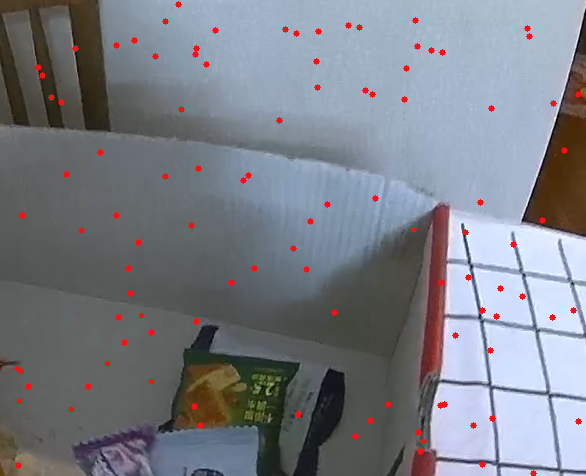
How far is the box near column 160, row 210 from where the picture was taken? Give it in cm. 29.8 centimetres
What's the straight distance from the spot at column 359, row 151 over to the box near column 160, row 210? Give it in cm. 93.0 centimetres
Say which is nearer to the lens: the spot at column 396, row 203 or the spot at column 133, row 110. the spot at column 396, row 203
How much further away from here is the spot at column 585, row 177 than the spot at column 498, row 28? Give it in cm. 98.0 centimetres
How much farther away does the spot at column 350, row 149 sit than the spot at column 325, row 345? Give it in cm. 86.2 centimetres
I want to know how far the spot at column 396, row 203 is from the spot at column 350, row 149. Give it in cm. 93.7 centimetres
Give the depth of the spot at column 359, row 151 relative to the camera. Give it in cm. 119.4 centimetres
